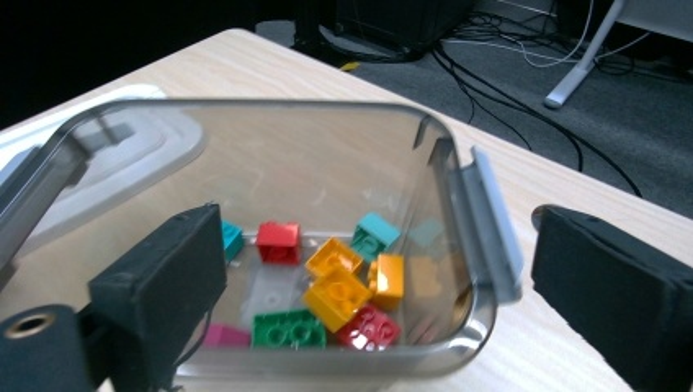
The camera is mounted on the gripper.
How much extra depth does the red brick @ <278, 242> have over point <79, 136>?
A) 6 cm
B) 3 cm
A
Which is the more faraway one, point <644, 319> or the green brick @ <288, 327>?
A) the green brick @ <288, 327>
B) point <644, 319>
A
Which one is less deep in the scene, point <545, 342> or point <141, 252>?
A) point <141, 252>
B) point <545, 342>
A
